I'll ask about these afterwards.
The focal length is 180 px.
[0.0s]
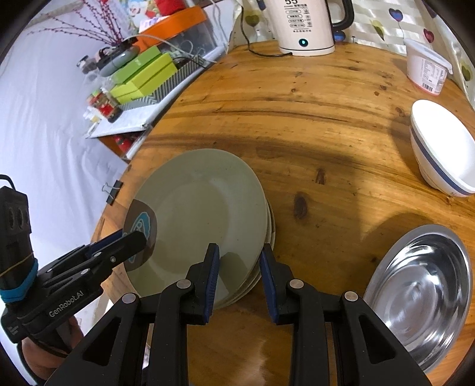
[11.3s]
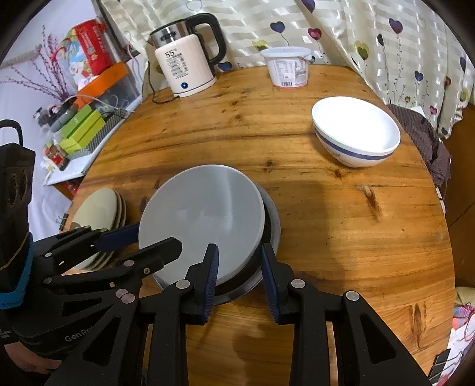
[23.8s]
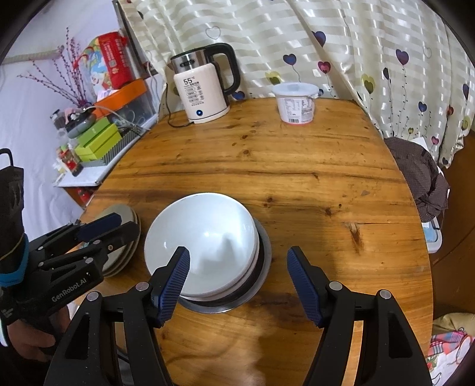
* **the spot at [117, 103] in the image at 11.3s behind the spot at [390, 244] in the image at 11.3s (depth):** 0.445 meters.
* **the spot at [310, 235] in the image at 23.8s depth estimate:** 0.222 meters.
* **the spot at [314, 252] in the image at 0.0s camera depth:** 0.141 meters.
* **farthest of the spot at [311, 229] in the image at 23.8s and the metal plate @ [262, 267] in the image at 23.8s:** The spot at [311, 229] in the image at 23.8s.
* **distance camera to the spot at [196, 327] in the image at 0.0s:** 0.145 meters.
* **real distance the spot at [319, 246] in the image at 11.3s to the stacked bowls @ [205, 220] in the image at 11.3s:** 0.117 meters.
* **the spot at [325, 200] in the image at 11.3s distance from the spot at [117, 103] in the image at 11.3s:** 0.846 meters.
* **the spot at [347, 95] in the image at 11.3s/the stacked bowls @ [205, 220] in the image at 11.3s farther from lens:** The spot at [347, 95] in the image at 11.3s.
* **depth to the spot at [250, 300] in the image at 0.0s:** 0.143 meters.
